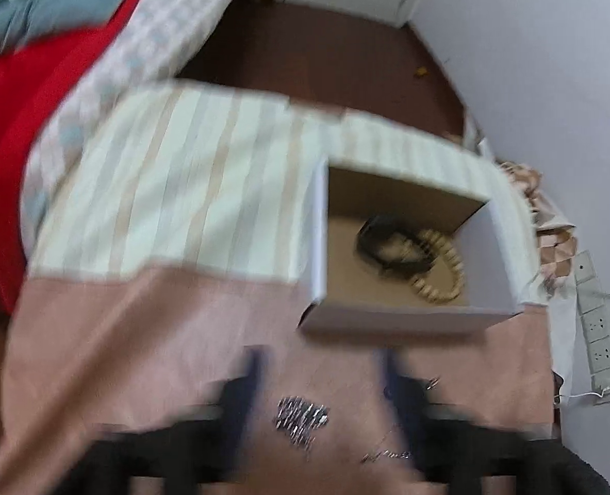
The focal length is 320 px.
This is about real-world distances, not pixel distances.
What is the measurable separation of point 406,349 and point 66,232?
0.33 metres

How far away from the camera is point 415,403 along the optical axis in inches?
3.11

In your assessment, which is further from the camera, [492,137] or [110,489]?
[492,137]

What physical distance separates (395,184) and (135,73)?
39.2cm

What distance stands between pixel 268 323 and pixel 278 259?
0.06 metres

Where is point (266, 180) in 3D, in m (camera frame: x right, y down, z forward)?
(-0.037, -0.066, 0.301)

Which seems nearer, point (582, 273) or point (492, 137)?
point (582, 273)

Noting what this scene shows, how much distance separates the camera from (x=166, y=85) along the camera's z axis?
0.35m

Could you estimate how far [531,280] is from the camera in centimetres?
33.2

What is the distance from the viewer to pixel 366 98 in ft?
4.01

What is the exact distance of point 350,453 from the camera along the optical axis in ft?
0.68

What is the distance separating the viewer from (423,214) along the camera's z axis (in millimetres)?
298

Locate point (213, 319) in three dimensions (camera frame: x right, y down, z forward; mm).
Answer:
(-72, 55, 236)

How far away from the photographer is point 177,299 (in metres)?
0.23

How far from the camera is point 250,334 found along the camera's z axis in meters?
0.24

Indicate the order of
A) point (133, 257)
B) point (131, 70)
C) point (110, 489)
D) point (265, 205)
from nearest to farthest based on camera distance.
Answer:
point (110, 489), point (133, 257), point (265, 205), point (131, 70)

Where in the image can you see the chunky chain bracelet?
[301, 417]

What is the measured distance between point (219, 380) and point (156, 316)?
0.07m
